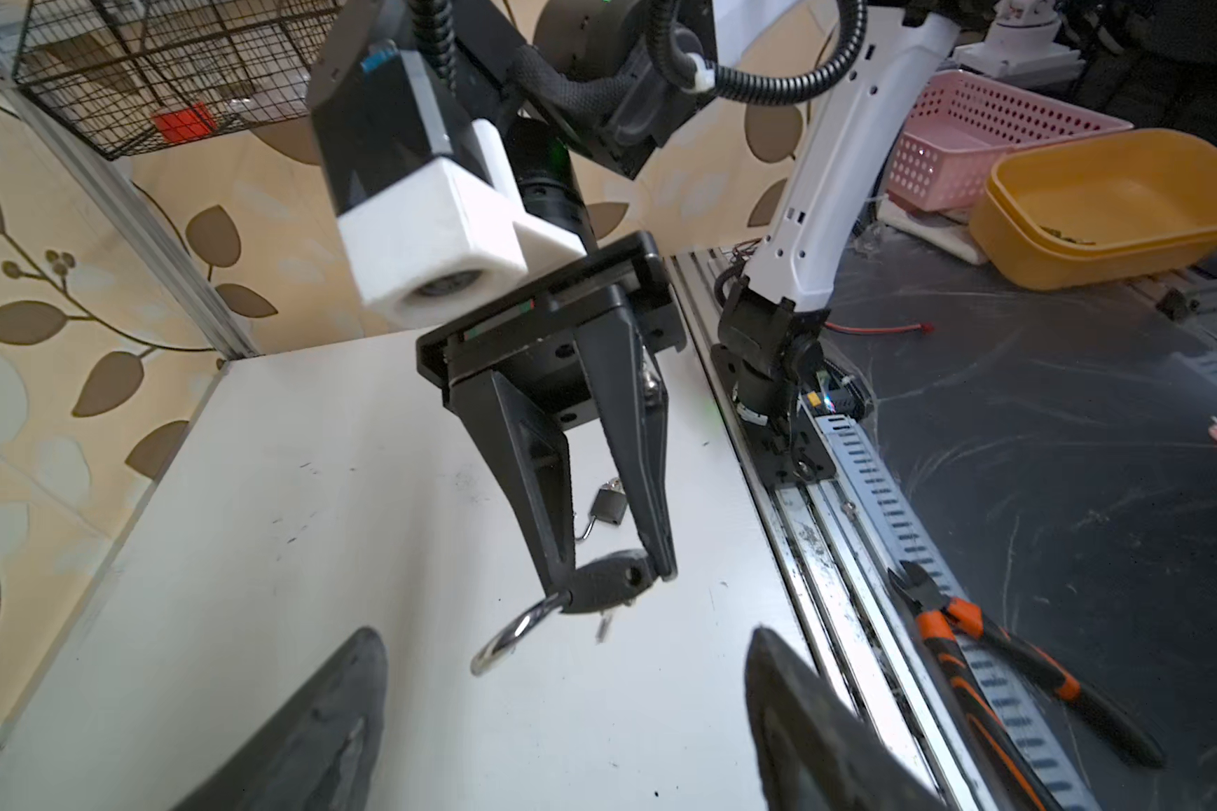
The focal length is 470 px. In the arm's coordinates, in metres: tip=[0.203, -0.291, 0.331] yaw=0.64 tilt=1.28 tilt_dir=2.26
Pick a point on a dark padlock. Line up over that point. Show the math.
Dark padlock: pixel (594, 589)
Spot straight below the gripper: below the picture
Error right in the picture: about 0.003 m
Error up in the picture: about 0.030 m
Picture right, in the arm's axes = (cos(yaw), sin(yaw)) = (cos(0.64), sin(0.64)) = (0.802, 0.597)
Picture up, in the arm's axes = (-sin(yaw), cos(yaw)) = (-0.597, 0.802)
Move = error right * picture right + error up * picture up = 0.003 * (0.802, 0.597) + 0.030 * (-0.597, 0.802) = (-0.016, 0.026) m
Goal = tip + move = (0.203, -0.291) + (-0.016, 0.026) = (0.187, -0.265) m
Length of the move = sqrt((-0.016)^2 + 0.026^2) = 0.031 m
Lined up before the move (within 0.02 m)? 0.031 >= 0.02, so no
